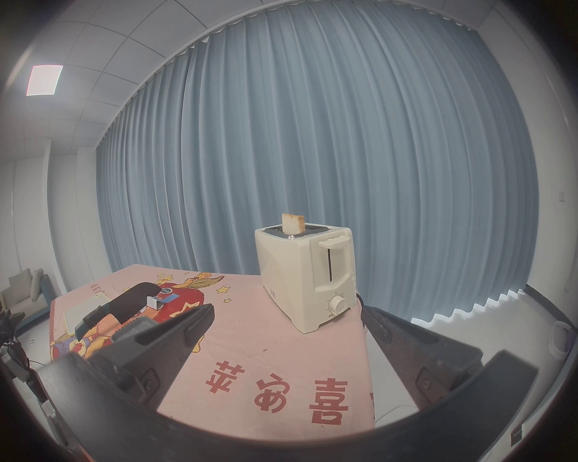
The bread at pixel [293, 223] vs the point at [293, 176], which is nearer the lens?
The bread at pixel [293, 223] is the nearer one.
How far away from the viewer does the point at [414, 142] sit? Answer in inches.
Close to 26.6 inches.
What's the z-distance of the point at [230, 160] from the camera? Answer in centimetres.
About 94.9 centimetres from the camera.
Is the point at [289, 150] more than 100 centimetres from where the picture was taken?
no
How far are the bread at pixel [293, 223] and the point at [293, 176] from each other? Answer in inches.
My estimate is 26.8 inches.
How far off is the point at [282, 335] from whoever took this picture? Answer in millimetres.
I'd estimate 231 millimetres.
